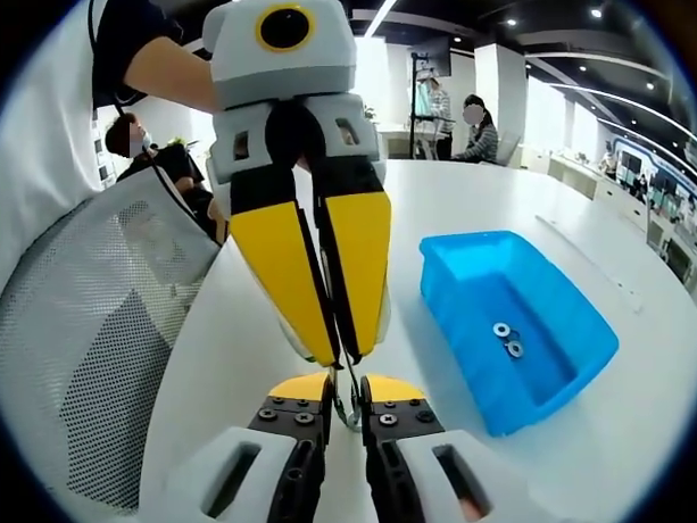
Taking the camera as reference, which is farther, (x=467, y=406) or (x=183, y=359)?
(x=183, y=359)

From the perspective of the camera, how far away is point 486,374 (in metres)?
0.115

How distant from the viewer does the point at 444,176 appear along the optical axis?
0.562 metres

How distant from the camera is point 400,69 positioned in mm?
2959

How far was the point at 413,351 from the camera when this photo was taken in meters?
0.165

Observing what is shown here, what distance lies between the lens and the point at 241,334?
0.182m

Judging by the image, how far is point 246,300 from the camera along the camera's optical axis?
217 millimetres

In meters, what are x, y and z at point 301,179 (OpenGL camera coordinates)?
(-0.115, 0.205, -0.564)

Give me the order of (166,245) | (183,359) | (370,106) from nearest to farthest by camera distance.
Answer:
(183,359) < (166,245) < (370,106)

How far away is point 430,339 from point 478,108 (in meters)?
2.274

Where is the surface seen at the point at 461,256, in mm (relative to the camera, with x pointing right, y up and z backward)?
(105, 5, -208)

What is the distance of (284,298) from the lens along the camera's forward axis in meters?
0.081

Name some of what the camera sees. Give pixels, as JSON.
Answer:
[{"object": "tweezers", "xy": [353, 420]}]

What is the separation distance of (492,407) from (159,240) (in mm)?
354

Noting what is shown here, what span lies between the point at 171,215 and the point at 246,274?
0.134m

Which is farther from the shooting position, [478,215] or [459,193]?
[459,193]

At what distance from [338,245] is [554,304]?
205 millimetres

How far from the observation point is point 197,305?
0.210 m
